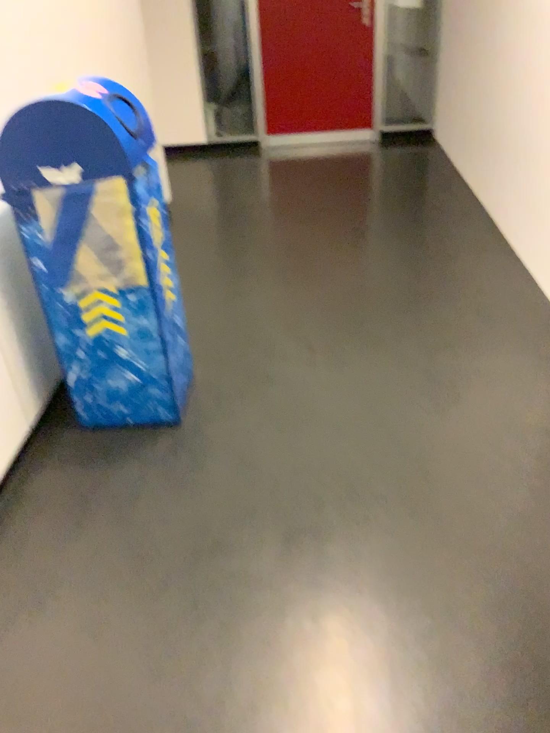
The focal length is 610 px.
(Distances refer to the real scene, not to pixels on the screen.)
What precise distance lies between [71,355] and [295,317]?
3.60 feet

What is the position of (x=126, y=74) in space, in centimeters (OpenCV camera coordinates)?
(-80, -154, 332)

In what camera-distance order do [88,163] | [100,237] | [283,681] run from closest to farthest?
[283,681] < [88,163] < [100,237]

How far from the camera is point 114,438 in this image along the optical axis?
84.4 inches

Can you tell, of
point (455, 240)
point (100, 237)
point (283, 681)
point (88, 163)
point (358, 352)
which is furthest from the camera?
point (455, 240)

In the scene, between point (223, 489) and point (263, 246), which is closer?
point (223, 489)

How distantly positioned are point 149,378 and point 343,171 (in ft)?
10.9

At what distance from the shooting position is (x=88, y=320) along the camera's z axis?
1.96 m

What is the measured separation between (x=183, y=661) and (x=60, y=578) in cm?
45

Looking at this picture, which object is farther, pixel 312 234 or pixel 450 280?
pixel 312 234

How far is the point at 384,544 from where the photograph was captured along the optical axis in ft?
5.49

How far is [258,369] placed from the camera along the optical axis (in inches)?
97.1

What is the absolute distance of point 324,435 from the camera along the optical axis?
6.84ft

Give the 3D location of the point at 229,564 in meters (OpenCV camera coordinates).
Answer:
(-0.12, 0.55, 1.65)

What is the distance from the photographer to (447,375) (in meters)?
2.34

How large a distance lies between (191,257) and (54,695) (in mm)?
2487

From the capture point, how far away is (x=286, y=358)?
2.53 metres

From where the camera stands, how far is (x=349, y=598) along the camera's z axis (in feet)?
5.03

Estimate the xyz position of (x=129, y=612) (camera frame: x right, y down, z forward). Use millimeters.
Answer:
(-365, 641, 1542)

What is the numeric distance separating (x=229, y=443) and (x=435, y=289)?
1.43 m

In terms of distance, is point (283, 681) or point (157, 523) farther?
point (157, 523)

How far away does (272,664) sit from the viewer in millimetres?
1399

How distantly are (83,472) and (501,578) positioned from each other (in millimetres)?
1296
